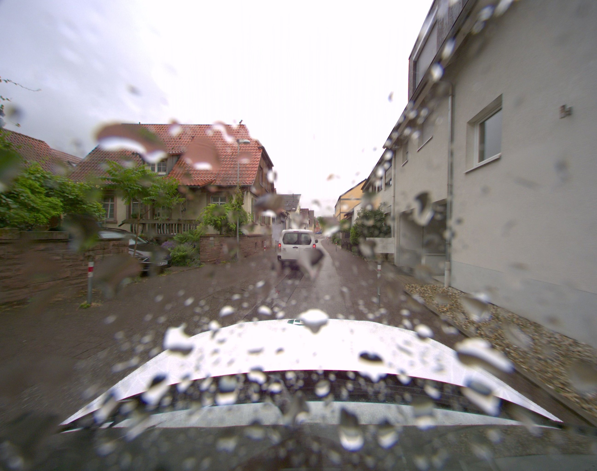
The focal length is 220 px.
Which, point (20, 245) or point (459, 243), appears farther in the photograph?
point (459, 243)

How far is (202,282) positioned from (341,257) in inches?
393

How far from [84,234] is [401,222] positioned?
1233 cm

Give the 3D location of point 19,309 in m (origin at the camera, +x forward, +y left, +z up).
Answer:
(4.29, 5.45, -1.44)

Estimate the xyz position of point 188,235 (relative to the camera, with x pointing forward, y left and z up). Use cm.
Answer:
(1135, 581, -6)

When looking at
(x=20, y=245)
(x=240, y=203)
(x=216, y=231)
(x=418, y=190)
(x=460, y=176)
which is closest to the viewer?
(x=20, y=245)

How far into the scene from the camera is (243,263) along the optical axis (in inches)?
433

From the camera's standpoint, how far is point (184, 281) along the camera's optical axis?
6.87 m

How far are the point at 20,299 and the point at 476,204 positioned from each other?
32.6ft

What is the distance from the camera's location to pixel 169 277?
7.41 meters

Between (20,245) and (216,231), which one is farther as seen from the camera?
(216,231)

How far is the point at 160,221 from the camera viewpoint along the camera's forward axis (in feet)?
38.8

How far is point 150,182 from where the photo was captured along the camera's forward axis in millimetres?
7167

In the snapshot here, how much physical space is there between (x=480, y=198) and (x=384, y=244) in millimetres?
7448

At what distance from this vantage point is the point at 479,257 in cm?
518

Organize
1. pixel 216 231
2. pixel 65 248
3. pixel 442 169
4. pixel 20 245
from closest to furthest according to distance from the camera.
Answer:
1. pixel 20 245
2. pixel 65 248
3. pixel 442 169
4. pixel 216 231

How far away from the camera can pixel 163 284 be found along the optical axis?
21.5ft

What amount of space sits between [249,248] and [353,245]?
7.50 m

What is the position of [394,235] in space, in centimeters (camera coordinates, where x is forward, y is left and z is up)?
(1234, -507, -6)

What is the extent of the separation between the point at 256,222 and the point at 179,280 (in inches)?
343

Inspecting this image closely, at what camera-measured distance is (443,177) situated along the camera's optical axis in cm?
698

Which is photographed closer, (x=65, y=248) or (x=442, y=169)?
(x=65, y=248)

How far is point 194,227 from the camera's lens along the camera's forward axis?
11867 millimetres
